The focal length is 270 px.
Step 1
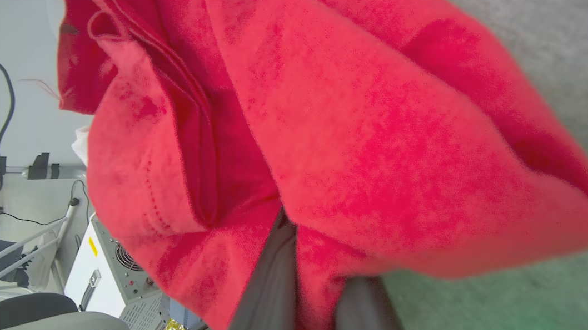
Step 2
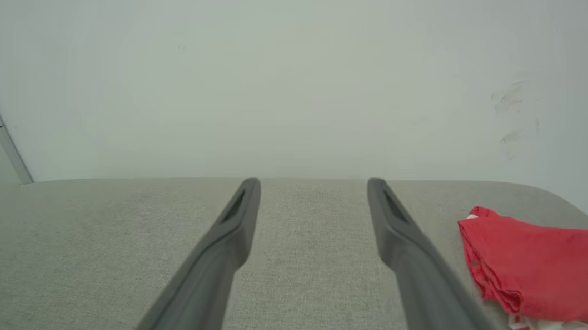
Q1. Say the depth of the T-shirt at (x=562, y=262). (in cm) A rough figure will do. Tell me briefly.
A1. Maybe 23 cm.

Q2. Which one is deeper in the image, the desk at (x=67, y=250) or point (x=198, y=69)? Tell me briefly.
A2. Point (x=198, y=69) lies farther out.

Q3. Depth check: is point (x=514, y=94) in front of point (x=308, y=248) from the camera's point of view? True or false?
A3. False

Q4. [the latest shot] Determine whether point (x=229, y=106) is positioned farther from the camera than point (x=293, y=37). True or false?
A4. True

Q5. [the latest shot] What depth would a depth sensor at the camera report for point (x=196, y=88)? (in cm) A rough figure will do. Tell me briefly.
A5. About 68 cm.

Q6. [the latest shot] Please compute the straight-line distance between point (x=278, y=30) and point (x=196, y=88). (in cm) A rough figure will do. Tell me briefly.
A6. They're about 25 cm apart.

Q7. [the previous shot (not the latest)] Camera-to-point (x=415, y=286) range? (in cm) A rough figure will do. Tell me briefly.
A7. Estimated at 9 cm.

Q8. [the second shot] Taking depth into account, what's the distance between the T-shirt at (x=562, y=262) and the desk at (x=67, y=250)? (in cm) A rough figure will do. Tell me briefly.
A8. I get 55 cm.

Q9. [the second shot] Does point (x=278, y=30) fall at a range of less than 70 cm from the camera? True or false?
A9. True

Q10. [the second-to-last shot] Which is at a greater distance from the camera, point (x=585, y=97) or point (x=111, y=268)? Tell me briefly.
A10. Looks like point (x=111, y=268).

